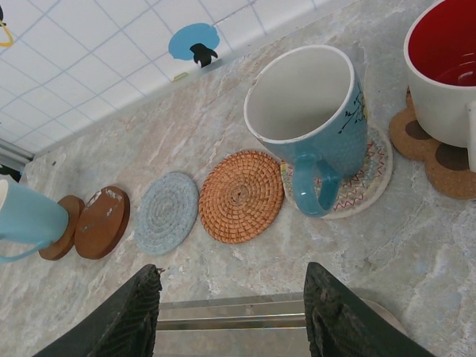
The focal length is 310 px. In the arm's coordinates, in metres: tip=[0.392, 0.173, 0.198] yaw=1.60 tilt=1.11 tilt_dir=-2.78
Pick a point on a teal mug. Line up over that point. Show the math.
Teal mug: at (309, 119)
Where the gripper would land: (370, 324)
Error right in the image ~ -0.003 m
Error up in the image ~ 0.161 m
Image right, in the arm's axes = (cos(yaw), sin(yaw)) = (cos(1.60), sin(1.60)) = (-0.029, 1.000)
Image up, in the arm's axes = (-sin(yaw), cos(yaw)) = (-1.000, -0.029)
Move = error right * image right + error up * image up = -0.003 * (-0.029, 1.000) + 0.161 * (-1.000, -0.029) = (-0.161, -0.008) m
Target = tip + move = (0.392, 0.173) + (-0.161, -0.008) = (0.231, 0.165) m
Distance to move = sqrt((-0.161)**2 + (-0.008)**2) = 0.161 m
Lined up before the move (within 0.02 m)? 0.161 >= 0.02, so no
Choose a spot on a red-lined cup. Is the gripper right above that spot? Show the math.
Red-lined cup: at (444, 71)
Where the gripper would land: (370, 324)
Error right in the image ~ 0.106 m
Error up in the image ~ 0.183 m
Image right, in the arm's axes = (cos(yaw), sin(yaw)) = (cos(1.60), sin(1.60)) = (-0.029, 1.000)
Image up, in the arm's axes = (-sin(yaw), cos(yaw)) = (-1.000, -0.029)
Move = error right * image right + error up * image up = 0.106 * (-0.029, 1.000) + 0.183 * (-1.000, -0.029) = (-0.186, 0.101) m
Target = tip + move = (0.392, 0.173) + (-0.186, 0.101) = (0.206, 0.274) m
Distance to move = sqrt((-0.186)**2 + 0.101**2) = 0.212 m
Lined up (within 0.02 m)? 0.212 >= 0.02, so no
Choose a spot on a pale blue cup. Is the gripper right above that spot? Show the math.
Pale blue cup: at (12, 215)
Where the gripper would land: (370, 324)
Error right in the image ~ -0.410 m
Error up in the image ~ 0.143 m
Image right, in the arm's axes = (cos(yaw), sin(yaw)) = (cos(1.60), sin(1.60)) = (-0.029, 1.000)
Image up, in the arm's axes = (-sin(yaw), cos(yaw)) = (-1.000, -0.029)
Move = error right * image right + error up * image up = -0.410 * (-0.029, 1.000) + 0.143 * (-1.000, -0.029) = (-0.131, -0.414) m
Target = tip + move = (0.392, 0.173) + (-0.131, -0.414) = (0.261, -0.241) m
Distance to move = sqrt((-0.131)**2 + (-0.414)**2) = 0.434 m
Lined up (within 0.02 m)? 0.434 >= 0.02, so no
